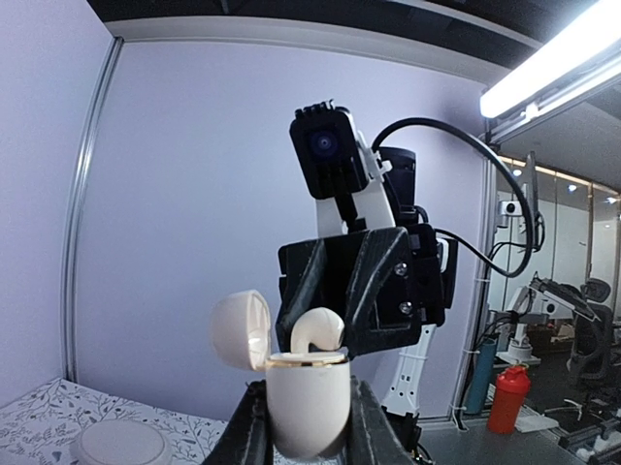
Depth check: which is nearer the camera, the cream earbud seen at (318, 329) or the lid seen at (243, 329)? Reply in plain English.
The lid, I think.

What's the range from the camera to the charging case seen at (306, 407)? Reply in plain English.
Close to 2.7 inches.

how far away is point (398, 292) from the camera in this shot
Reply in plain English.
It's about 6.8 inches away.

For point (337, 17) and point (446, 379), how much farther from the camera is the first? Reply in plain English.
Just about 52.5 inches.

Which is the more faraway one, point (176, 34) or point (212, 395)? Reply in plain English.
My answer is point (176, 34).

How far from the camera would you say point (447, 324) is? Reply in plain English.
Roughly 29.1 inches.

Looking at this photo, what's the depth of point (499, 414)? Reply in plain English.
Close to 24.8 inches.

